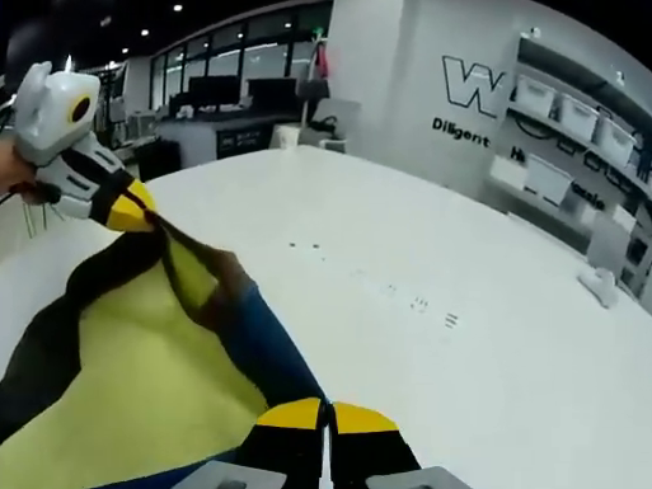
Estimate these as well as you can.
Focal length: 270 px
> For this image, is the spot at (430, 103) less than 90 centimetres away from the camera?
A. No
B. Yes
A. No
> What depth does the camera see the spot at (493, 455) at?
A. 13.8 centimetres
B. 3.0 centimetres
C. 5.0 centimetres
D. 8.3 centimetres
A. 13.8 centimetres
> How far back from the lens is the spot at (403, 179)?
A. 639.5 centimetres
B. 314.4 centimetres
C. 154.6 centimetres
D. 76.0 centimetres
D. 76.0 centimetres
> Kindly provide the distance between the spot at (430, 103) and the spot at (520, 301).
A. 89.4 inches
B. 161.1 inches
A. 89.4 inches
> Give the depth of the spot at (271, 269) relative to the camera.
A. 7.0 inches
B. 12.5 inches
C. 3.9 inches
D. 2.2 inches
B. 12.5 inches
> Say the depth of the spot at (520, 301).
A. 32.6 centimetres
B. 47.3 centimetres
A. 32.6 centimetres
